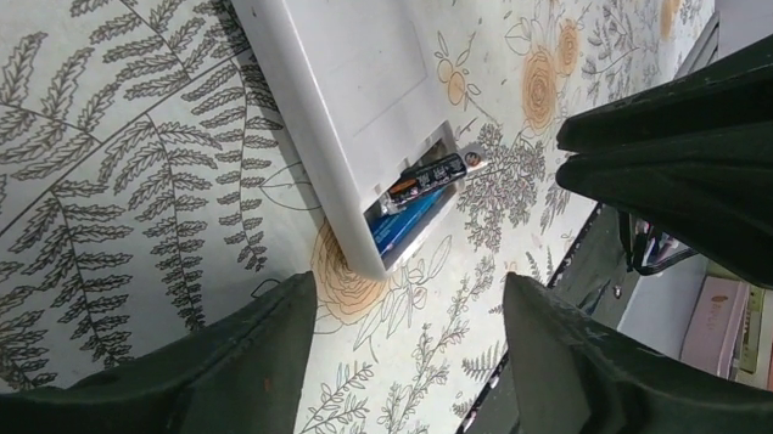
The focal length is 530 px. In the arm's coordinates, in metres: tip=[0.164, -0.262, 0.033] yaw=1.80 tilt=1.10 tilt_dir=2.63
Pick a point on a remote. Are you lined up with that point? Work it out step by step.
Remote: at (340, 60)
Where the gripper would land if lowered straight down: (367, 279)
Error right in the image: about -0.018 m
Error up in the image: about 0.061 m
Image right, in the arm's axes = (cos(yaw), sin(yaw)) = (cos(1.80), sin(1.80)) = (-0.227, 0.974)
Image up, in the arm's axes = (-sin(yaw), cos(yaw)) = (-0.974, -0.227)
Move = error right * image right + error up * image up = -0.018 * (-0.227, 0.974) + 0.061 * (-0.974, -0.227) = (-0.055, -0.031) m
Target = tip + move = (0.164, -0.262) + (-0.055, -0.031) = (0.109, -0.293) m
Length of the move = sqrt((-0.055)^2 + (-0.031)^2) = 0.063 m
Lined up (within 0.02 m)? 0.063 >= 0.02, so no
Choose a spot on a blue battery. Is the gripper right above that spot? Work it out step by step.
Blue battery: at (409, 225)
Where the gripper would land if lowered straight down: (367, 279)
Error right in the image: about 0.020 m
Error up in the image: about 0.014 m
Image right, in the arm's axes = (cos(yaw), sin(yaw)) = (cos(1.80), sin(1.80)) = (-0.227, 0.974)
Image up, in the arm's axes = (-sin(yaw), cos(yaw)) = (-0.974, -0.227)
Move = error right * image right + error up * image up = 0.020 * (-0.227, 0.974) + 0.014 * (-0.974, -0.227) = (-0.018, 0.016) m
Target = tip + move = (0.164, -0.262) + (-0.018, 0.016) = (0.146, -0.246) m
Length of the move = sqrt((-0.018)^2 + 0.016^2) = 0.024 m
Lined up (within 0.02 m)? 0.024 >= 0.02, so no
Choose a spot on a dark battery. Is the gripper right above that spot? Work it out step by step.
Dark battery: at (432, 174)
Where the gripper would land if lowered straight down: (367, 279)
Error right in the image: about 0.023 m
Error up in the image: about 0.031 m
Image right, in the arm's axes = (cos(yaw), sin(yaw)) = (cos(1.80), sin(1.80)) = (-0.227, 0.974)
Image up, in the arm's axes = (-sin(yaw), cos(yaw)) = (-0.974, -0.227)
Move = error right * image right + error up * image up = 0.023 * (-0.227, 0.974) + 0.031 * (-0.974, -0.227) = (-0.035, 0.015) m
Target = tip + move = (0.164, -0.262) + (-0.035, 0.015) = (0.129, -0.247) m
Length of the move = sqrt((-0.035)^2 + 0.015^2) = 0.038 m
Lined up (within 0.02 m)? 0.038 >= 0.02, so no
